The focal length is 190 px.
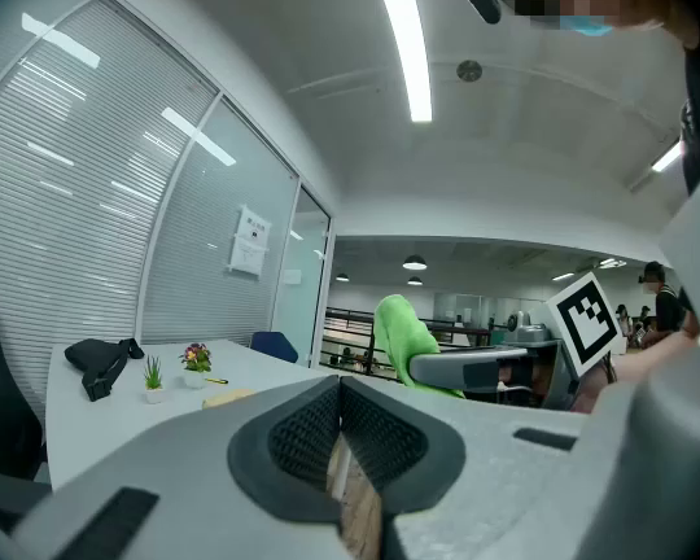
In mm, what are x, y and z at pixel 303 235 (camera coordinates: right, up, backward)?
(-525, 518, -2171)

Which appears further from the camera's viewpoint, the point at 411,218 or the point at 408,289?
the point at 408,289

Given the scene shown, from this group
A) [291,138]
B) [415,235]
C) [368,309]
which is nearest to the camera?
[291,138]

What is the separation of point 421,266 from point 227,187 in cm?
359.8

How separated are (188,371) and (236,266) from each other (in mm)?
909

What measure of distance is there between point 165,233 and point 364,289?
12.986 ft

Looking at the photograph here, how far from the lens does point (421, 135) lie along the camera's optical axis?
2376 mm

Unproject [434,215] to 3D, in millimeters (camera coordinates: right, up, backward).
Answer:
(1139, 852, -2459)

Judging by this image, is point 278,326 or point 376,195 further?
point 376,195

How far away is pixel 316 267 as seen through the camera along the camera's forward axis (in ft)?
8.214

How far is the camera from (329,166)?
99.78 inches

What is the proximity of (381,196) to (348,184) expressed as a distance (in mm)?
635

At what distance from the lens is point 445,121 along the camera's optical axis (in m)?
2.076

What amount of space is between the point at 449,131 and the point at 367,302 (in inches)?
138.71

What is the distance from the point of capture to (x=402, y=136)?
7.969ft

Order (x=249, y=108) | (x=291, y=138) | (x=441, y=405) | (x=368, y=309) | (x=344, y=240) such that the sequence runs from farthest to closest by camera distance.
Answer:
(x=368, y=309), (x=344, y=240), (x=291, y=138), (x=249, y=108), (x=441, y=405)

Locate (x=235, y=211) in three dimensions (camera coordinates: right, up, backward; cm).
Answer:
(-79.9, 48.4, -119.8)

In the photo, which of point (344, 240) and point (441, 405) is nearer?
point (441, 405)

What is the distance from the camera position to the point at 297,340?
7.083ft

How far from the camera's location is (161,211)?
2.331 feet

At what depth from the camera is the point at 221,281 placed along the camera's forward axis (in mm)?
1142

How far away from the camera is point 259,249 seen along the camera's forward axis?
1452mm

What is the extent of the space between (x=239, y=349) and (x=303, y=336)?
4.253 feet
